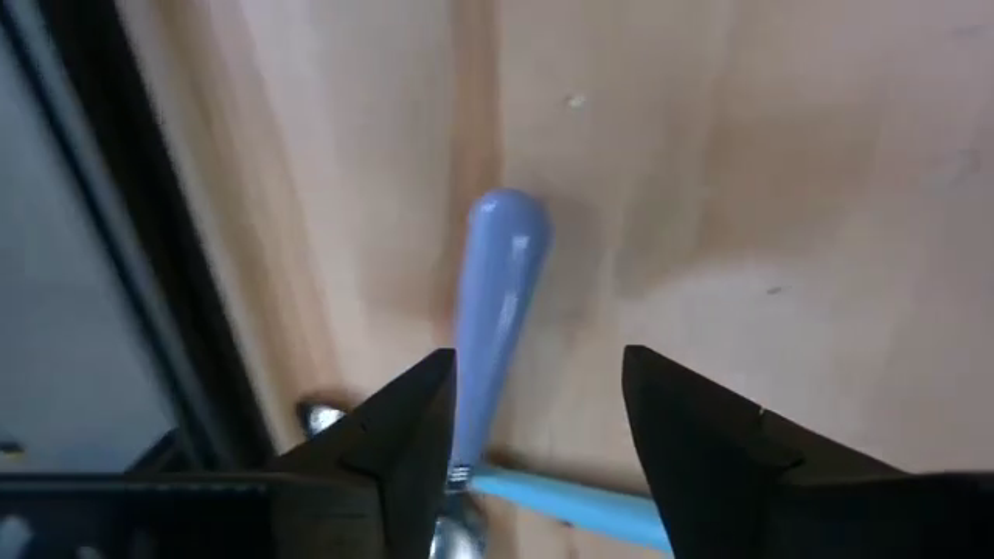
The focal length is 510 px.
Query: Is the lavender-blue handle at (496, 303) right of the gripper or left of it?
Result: Left.
